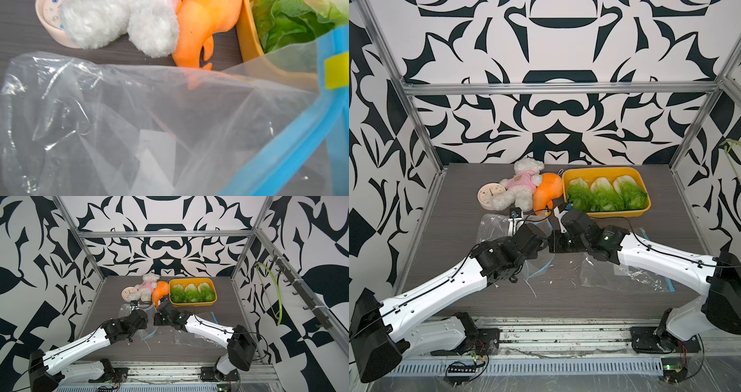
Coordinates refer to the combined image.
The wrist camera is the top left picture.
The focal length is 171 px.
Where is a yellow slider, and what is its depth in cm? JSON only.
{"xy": [341, 69], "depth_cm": 9.1}
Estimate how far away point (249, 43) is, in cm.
29.7
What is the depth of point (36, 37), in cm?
31.4
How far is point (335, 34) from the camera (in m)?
0.096
